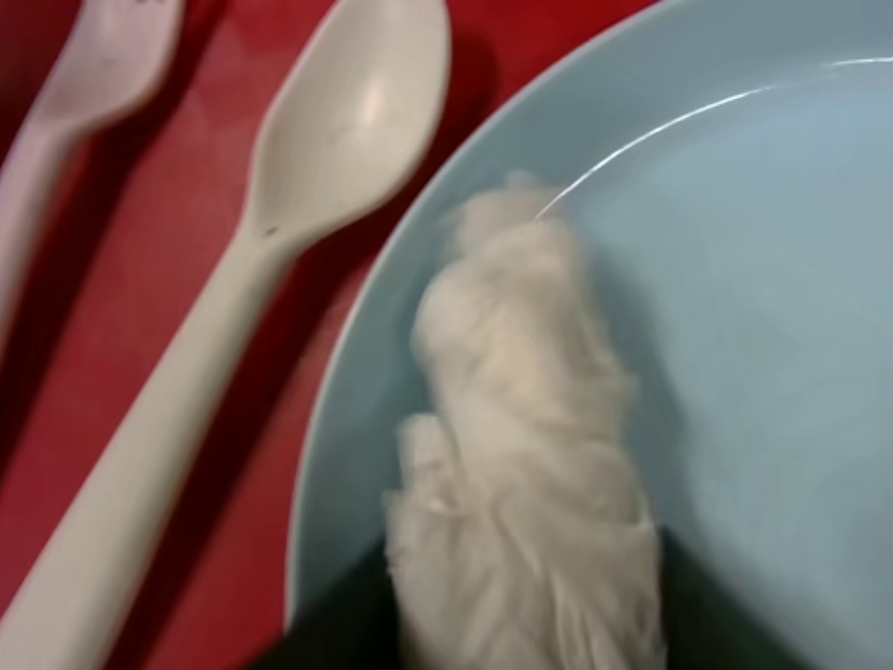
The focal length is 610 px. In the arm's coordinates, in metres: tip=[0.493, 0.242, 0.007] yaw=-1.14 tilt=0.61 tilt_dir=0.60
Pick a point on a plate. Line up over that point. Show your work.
Plate: at (838, 164)
Where the gripper would land: (526, 554)
Offset right in the image ≈ 0.053 m
Offset up in the image ≈ 0.065 m
Image right, in the arm's axes = (cos(yaw), sin(yaw)) = (cos(-1.14), sin(-1.14)) = (0.418, -0.909)
Image up, in the arm's axes = (-sin(yaw), cos(yaw)) = (0.909, 0.418)
Move = offset right × image right + offset up × image up = 0.053 × (0.418, -0.909) + 0.065 × (0.909, 0.418) = (0.081, -0.021) m
Target = tip + move = (0.493, 0.242) + (0.081, -0.021) = (0.574, 0.221) m
Length of the move = √(0.081² + (-0.021)²) = 0.084 m
Already lined up (within 0.02 m)? 0.084 ≥ 0.02, so no
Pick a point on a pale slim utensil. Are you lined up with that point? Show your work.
Pale slim utensil: at (350, 123)
Where the gripper would land: (526, 554)
Offset right in the image ≈ -0.035 m
Offset up in the image ≈ 0.077 m
Image right, in the arm's axes = (cos(yaw), sin(yaw)) = (cos(-1.14), sin(-1.14)) = (0.418, -0.909)
Image up, in the arm's axes = (-sin(yaw), cos(yaw)) = (0.909, 0.418)
Move = offset right × image right + offset up × image up = -0.035 × (0.418, -0.909) + 0.077 × (0.909, 0.418) = (0.055, 0.064) m
Target = tip + move = (0.493, 0.242) + (0.055, 0.064) = (0.548, 0.306) m
Length of the move = √(0.055² + 0.064²) = 0.084 m
Lined up (within 0.02 m)? 0.084 ≥ 0.02, so no
